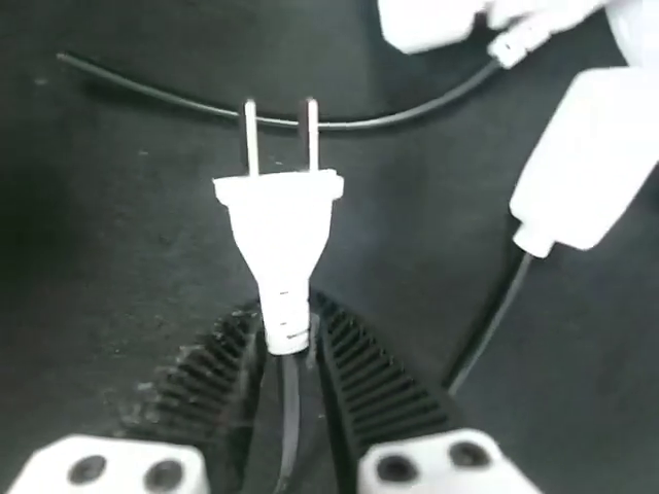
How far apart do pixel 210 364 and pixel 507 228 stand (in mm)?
114

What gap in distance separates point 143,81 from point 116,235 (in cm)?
5.0

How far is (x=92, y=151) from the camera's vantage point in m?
0.148

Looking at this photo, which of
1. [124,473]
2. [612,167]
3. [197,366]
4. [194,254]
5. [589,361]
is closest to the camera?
[124,473]

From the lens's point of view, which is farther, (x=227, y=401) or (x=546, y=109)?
(x=546, y=109)

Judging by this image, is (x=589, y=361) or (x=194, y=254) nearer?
(x=194, y=254)

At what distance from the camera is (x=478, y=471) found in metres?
0.073

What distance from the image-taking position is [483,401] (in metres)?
0.183

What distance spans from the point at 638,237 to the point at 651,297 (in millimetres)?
26

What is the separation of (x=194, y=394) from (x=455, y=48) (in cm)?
12.4

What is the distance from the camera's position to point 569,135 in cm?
14.8

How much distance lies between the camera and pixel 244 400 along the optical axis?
0.093 meters

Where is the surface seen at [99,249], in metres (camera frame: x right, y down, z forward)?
(-0.075, 0.003, 0.157)

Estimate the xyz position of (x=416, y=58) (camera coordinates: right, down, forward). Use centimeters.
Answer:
(2.9, -5.7, 14.6)

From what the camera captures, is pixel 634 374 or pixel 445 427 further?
pixel 634 374

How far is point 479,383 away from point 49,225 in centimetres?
16.3

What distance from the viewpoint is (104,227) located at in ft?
0.509

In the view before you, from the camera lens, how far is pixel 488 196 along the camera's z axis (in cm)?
16.0

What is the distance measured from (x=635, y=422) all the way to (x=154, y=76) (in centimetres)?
22.4

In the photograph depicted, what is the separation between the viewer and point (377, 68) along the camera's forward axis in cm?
14.6

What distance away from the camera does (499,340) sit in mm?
176

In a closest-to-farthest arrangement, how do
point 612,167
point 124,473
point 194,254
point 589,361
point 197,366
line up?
point 124,473 < point 197,366 < point 612,167 < point 194,254 < point 589,361

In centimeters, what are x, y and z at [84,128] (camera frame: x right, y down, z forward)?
(-7.4, -3.5, 14.6)
